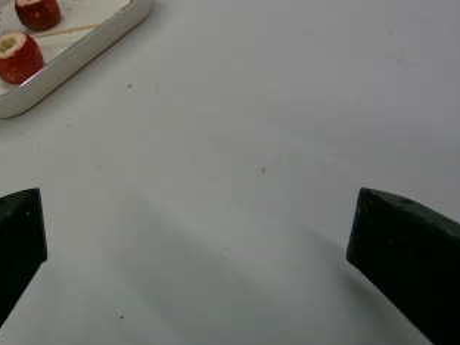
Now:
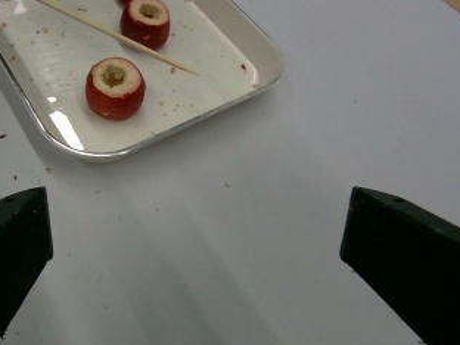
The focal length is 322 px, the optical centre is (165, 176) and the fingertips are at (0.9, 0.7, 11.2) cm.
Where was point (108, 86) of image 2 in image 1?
[2, 52]
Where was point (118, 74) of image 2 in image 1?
[10, 42]
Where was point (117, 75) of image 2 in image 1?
[9, 43]
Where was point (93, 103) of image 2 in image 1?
out of view
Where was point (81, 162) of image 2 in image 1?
[4, 120]
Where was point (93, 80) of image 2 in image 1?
out of view
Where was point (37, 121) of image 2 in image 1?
out of view
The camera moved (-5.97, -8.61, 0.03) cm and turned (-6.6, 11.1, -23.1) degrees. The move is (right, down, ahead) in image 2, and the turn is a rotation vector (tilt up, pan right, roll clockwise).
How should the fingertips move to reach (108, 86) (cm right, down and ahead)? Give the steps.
Match in image 1: (2, 52)
Lens distortion: small
Corrected for the turn = (2, 52) rotated by (6.6, -11.1, 23.1) degrees = (-14, -89)
Shift in y = -89 - 86 = -175 px
Pixels from centre = -89 - 176 = -265 px
Depth = (focal length · move down - pixels from centre · move ahead) / shift = (322 · (-8.61) - (-265) · 0.03) / (-175) = (-2772.42 - (-7.95)) / (-175) = -2764.47 / (-175) = 15.8 cm
Right of the camera = (x - centre x) · depth / focal length = (108 - 165) · 15.8 / 322 = -2.8 cm
Down from the camera = (y - centre y) · depth / focal length = (86 - 176) · 15.8 / 322 = -4.4 cm
Offset = (right, down, depth) - fingertips = (-2.8, -4.4, 15.8) - (0.9, 0.7, 11.2) = (-3.7, -5.1, 4.6) cm
Is that point where the fingertips would close? no
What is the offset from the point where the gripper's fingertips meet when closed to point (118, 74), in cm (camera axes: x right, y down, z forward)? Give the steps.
Match in image 1: (10, 42)
Lens distortion: small
Corrected for the turn = (10, 42) rotated by (6.6, -11.1, 23.1) degrees = (0, -96)
Shift in y = -96 - 74 = -170 px
Pixels from centre = -96 - 176 = -272 px
Depth = (focal length · move down - pixels from centre · move ahead) / shift = (322 · (-8.61) - (-272) · 0.03) / (-170) = (-2772.42 - (-8.16)) / (-170) = -2764.26 / (-170) = 16.3 cm
Right of the camera = (x - centre x) · depth / focal length = (118 - 165) · 16.3 / 322 = -2.4 cm
Down from the camera = (y - centre y) · depth / focal length = (74 - 176) · 16.3 / 322 = -5.2 cm
Offset = (right, down, depth) - fingertips = (-2.4, -5.2, 16.3) - (0.9, 0.7, 11.2) = (-3.3, -5.9, 5.1) cm
Is that point where the fingertips would close? no
